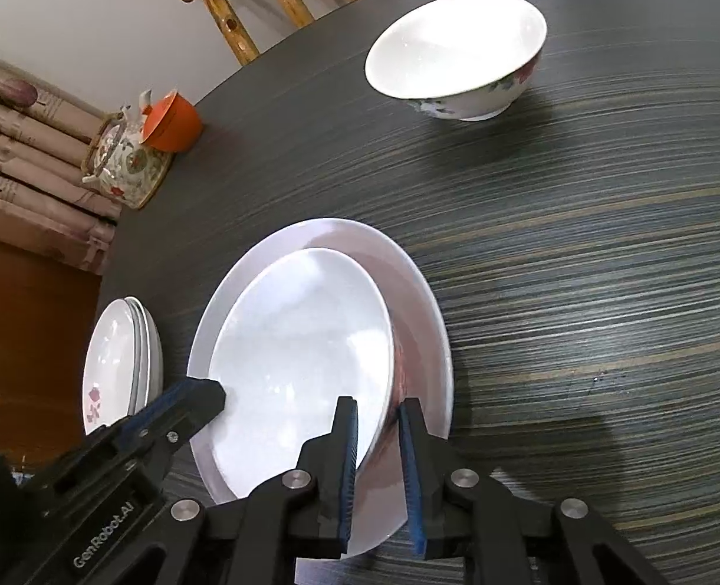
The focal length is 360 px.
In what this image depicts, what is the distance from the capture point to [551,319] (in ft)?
0.49

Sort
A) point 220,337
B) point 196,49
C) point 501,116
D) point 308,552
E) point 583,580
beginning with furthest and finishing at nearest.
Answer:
point 196,49, point 501,116, point 220,337, point 308,552, point 583,580

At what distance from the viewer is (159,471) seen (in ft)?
0.35

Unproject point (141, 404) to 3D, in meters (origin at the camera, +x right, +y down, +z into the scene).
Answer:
(-0.184, 0.090, 0.254)

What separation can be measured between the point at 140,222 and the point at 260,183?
29.3 cm

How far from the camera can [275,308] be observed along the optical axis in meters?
0.17

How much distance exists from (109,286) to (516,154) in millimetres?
570

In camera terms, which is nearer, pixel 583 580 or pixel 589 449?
pixel 583 580

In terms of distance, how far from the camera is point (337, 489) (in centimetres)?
7.4

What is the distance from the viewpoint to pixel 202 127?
0.44 meters

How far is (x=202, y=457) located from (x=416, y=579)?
0.13 m

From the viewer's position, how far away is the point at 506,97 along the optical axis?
15.9cm

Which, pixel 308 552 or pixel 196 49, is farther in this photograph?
pixel 196 49

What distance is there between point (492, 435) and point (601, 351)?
0.06 meters

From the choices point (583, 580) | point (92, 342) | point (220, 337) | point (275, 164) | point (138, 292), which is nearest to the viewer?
point (583, 580)

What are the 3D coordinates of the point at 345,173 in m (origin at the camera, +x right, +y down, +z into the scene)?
(-0.010, -0.084, 0.248)

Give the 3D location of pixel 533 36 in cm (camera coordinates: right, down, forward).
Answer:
(9.2, -14.1, 14.3)

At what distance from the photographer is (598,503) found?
0.362 feet

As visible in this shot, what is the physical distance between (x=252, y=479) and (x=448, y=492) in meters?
0.11

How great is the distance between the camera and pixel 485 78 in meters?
0.20

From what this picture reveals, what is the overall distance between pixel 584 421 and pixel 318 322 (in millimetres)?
126

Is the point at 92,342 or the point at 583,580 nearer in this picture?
the point at 583,580

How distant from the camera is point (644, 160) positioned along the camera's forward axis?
0.14 meters
